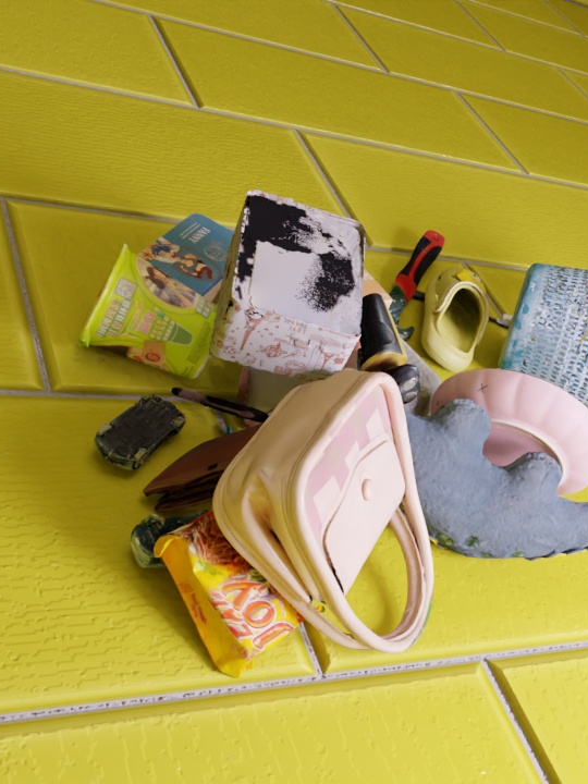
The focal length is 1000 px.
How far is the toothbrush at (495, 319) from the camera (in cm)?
137.7
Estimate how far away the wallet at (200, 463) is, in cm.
88.8
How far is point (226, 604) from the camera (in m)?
0.794
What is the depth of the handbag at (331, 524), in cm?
84.7
